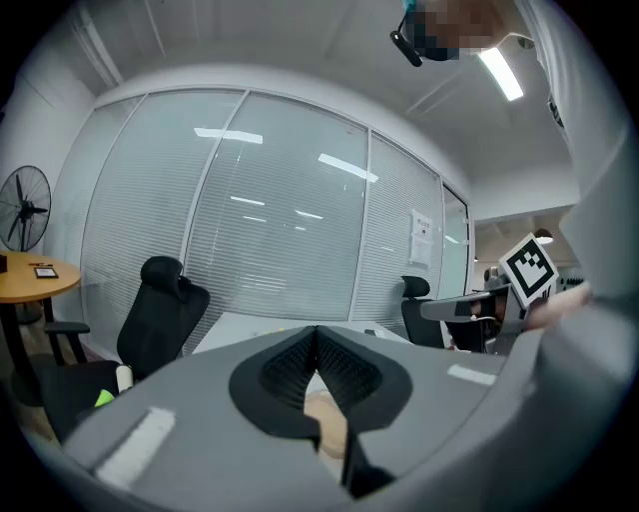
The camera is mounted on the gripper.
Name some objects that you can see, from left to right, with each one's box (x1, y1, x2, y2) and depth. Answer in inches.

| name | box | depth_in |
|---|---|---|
| black office chair | [401, 276, 444, 349] | 34.7 |
| white paper notice | [409, 234, 432, 267] | 49.8 |
| white paper notice | [411, 210, 433, 242] | 50.5 |

